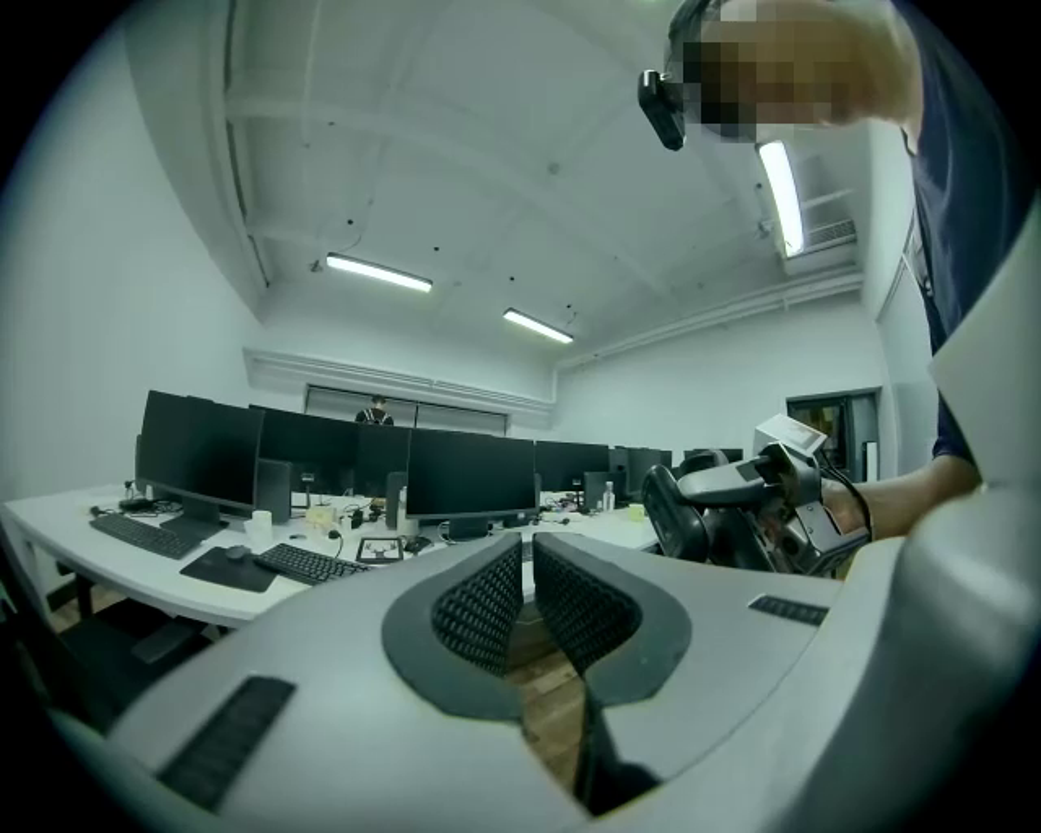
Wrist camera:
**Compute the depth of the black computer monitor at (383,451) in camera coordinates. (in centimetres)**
113.6 cm

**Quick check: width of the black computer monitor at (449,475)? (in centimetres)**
32.0 cm

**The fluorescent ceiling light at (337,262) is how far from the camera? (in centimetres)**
197.6 cm

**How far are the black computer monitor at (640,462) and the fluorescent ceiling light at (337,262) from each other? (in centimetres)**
345.7 cm

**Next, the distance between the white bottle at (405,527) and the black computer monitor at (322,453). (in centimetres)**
60.0 cm

